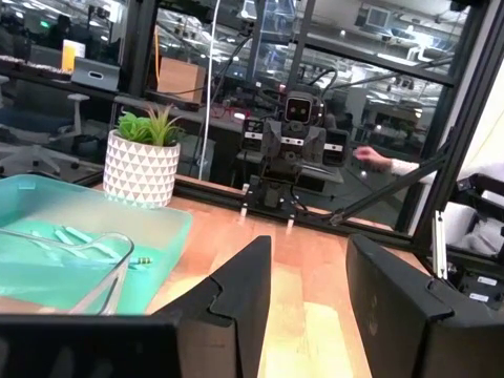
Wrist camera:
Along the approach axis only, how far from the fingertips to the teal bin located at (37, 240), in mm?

Roughly 185 millimeters ahead of the tips.

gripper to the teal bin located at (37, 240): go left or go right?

I'd say left.

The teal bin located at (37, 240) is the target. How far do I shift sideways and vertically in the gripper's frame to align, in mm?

Move the gripper 239 millimeters left and 95 millimeters down.

